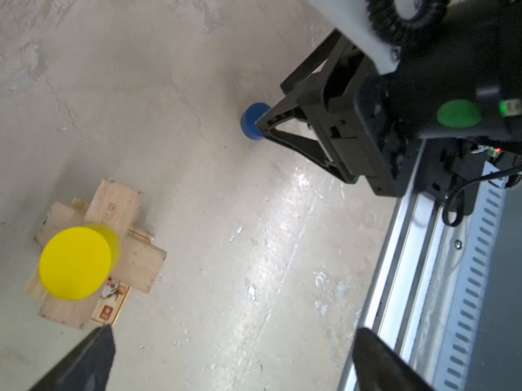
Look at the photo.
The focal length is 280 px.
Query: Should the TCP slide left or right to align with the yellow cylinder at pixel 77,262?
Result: left
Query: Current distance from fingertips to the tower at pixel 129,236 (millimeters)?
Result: about 103 mm
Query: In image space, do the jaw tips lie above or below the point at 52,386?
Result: above
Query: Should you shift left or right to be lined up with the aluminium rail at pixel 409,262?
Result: right
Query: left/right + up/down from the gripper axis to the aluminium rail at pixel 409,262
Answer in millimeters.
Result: right 185 mm, down 129 mm
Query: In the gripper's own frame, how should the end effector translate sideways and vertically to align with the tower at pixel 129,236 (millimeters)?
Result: left 64 mm, down 32 mm
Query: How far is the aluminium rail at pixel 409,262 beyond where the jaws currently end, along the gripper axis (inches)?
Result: about 5.7 in
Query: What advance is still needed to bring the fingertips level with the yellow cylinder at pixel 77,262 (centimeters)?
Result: about 3.1 cm
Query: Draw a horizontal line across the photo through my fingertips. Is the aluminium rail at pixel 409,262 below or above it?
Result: above
